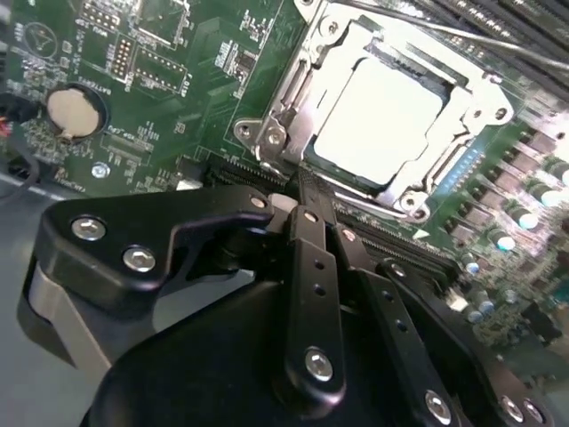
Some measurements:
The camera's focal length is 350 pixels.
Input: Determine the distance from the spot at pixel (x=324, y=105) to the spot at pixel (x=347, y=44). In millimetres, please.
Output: 24 mm.
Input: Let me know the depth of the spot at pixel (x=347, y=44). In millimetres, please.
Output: 129 mm.
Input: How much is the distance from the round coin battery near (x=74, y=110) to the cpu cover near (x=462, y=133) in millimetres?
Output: 162 mm.
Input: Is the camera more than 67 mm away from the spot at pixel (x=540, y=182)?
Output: Yes.
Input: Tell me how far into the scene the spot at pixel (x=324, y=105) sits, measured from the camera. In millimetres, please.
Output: 141 mm.
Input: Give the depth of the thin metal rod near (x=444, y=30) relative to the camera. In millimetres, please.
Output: 132 mm.
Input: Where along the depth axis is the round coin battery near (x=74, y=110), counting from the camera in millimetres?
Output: 142 mm.
